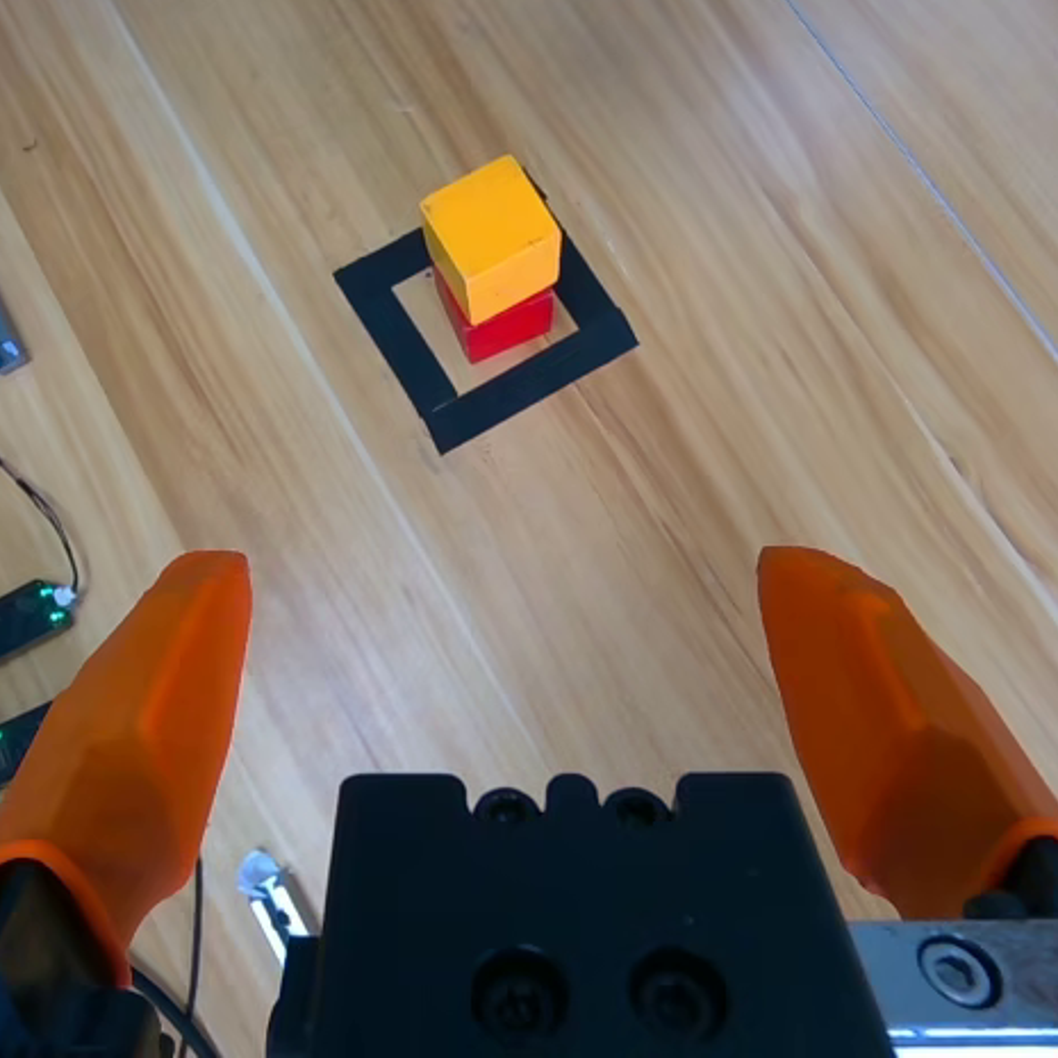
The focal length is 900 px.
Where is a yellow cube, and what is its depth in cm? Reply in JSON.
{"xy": [494, 237], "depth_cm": 32.9}
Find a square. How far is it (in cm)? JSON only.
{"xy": [458, 419], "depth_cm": 39.9}
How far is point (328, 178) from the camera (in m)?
0.423
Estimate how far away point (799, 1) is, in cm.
42.5
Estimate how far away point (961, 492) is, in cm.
38.1
